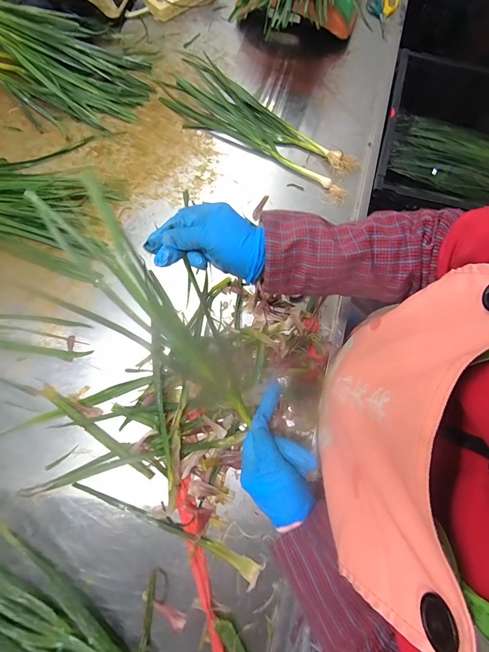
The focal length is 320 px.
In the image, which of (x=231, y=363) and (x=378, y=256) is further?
(x=231, y=363)

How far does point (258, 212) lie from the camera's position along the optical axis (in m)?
0.642

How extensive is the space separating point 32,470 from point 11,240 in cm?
42.7

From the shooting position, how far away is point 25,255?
2.194 ft

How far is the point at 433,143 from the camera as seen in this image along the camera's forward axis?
0.695 metres

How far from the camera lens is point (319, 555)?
373 mm

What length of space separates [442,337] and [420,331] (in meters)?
0.027

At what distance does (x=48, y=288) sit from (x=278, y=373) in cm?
46.9

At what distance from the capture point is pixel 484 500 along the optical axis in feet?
0.609

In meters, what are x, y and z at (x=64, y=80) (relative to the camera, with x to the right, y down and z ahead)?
(-0.392, -0.553, 0.693)

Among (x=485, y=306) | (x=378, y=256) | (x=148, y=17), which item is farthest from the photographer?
(x=148, y=17)

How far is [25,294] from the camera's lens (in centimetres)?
66.4

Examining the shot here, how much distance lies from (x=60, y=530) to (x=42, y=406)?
0.195 m

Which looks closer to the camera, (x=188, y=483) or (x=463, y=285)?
(x=463, y=285)

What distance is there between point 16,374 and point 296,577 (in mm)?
558

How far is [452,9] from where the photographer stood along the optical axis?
90.0 centimetres

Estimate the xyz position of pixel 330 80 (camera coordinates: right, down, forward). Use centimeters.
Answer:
(20.9, -59.2, 68.6)

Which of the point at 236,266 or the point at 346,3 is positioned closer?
the point at 236,266

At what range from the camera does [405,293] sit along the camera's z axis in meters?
0.363

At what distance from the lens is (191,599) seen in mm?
554

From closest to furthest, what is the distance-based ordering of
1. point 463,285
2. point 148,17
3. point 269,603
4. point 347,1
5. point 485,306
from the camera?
point 485,306
point 463,285
point 269,603
point 347,1
point 148,17

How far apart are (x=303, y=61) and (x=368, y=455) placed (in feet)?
3.080

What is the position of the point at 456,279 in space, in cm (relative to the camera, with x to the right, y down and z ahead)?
(16.8, -3.9, 23.6)
